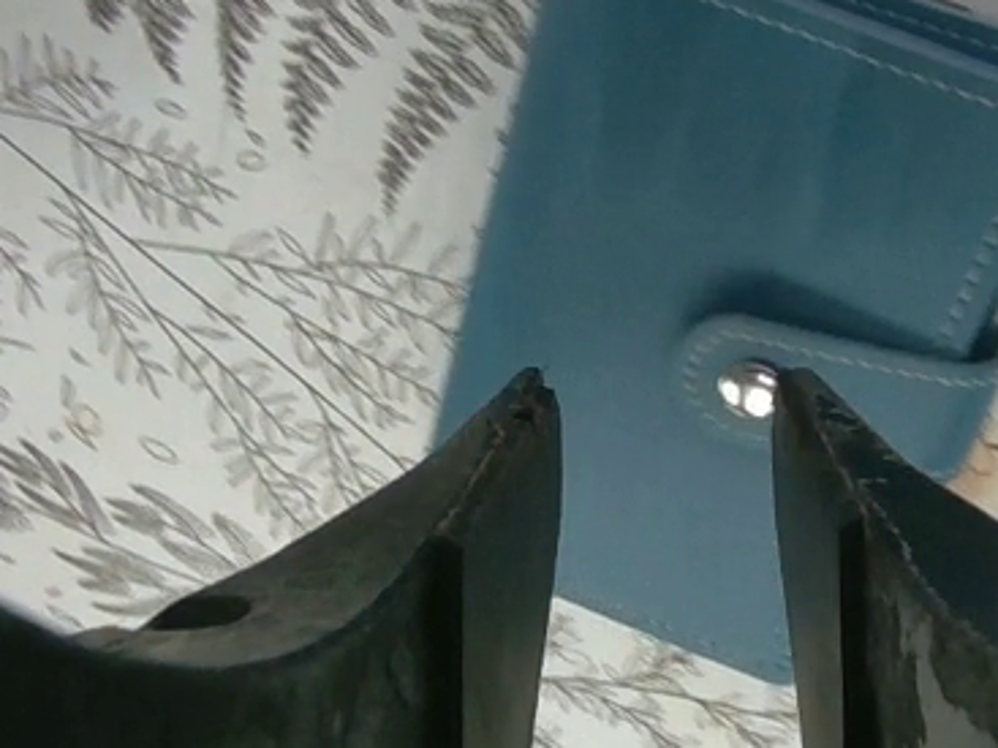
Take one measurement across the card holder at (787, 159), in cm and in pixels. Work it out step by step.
Actual span ~ 7.7 cm
Edge pixels: (486, 231), (996, 384)
Apparent span = sqrt((996 - 486)**2 + (384 - 231)**2) = 532 px
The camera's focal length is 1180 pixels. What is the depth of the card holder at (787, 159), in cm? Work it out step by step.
Depth = focal length * actual span / apparent span = 1180 * 7.7 / 532 = 17.1 cm
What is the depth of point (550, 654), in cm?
22.5
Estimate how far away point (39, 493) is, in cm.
24.3
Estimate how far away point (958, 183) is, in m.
0.16
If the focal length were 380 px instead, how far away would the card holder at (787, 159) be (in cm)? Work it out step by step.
Depth = focal length * actual span / apparent span = 380 * 7.7 / 532 = 5.5 cm
